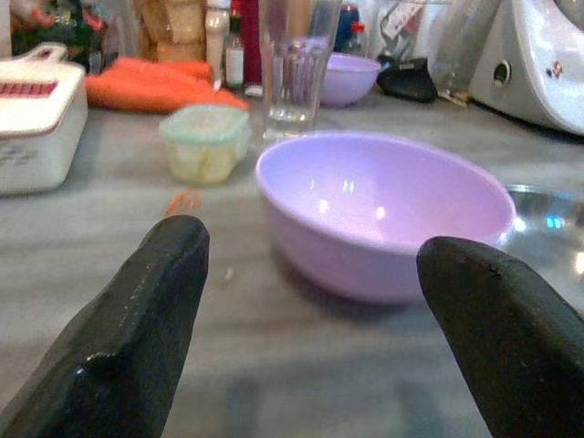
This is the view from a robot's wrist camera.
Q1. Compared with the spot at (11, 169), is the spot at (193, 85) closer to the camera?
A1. Nope.

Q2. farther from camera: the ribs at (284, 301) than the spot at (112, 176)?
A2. Can't see any ribs.

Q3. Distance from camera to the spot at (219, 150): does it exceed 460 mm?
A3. Nope.

